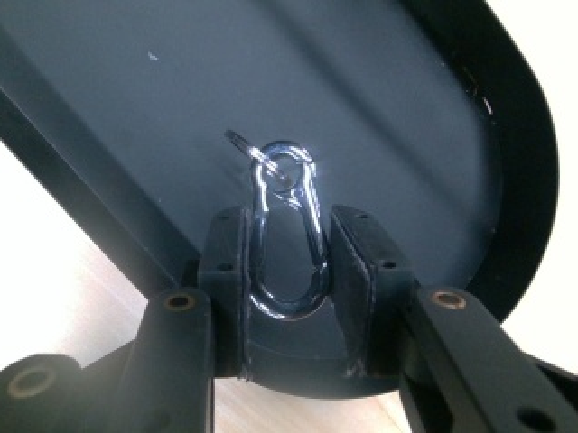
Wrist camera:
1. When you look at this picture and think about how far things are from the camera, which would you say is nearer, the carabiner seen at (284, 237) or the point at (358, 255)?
point at (358, 255)
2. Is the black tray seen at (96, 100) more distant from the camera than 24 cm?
nope
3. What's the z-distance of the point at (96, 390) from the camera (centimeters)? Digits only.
5.9
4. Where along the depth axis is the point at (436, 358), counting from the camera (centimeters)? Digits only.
6.4
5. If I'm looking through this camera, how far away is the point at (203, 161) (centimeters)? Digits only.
16.2
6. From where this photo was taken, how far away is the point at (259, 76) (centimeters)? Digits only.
16.1
